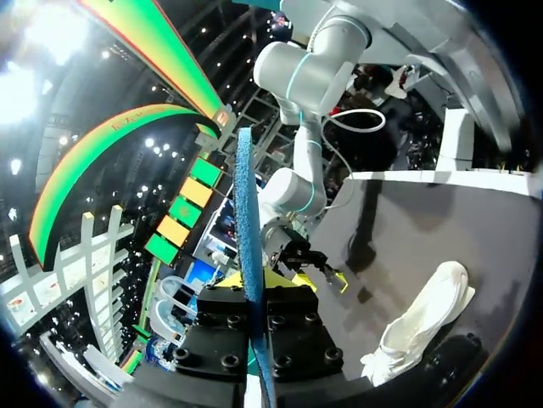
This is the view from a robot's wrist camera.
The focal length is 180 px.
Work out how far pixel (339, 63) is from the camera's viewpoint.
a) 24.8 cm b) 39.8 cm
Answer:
a) 24.8 cm
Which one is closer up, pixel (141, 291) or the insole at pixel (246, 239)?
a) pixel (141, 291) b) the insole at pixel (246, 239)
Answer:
b) the insole at pixel (246, 239)
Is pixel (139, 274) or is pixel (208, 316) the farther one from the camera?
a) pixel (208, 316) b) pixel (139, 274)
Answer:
b) pixel (139, 274)
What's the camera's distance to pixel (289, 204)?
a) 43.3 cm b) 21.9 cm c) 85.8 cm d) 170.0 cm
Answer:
a) 43.3 cm
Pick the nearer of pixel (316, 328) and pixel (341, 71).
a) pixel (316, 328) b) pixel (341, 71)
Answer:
a) pixel (316, 328)
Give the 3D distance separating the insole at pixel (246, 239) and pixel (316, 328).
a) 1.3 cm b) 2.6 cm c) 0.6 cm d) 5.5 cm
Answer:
d) 5.5 cm
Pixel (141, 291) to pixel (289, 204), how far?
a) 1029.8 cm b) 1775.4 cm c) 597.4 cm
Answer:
a) 1029.8 cm
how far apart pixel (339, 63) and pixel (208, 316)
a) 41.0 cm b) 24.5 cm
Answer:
a) 41.0 cm
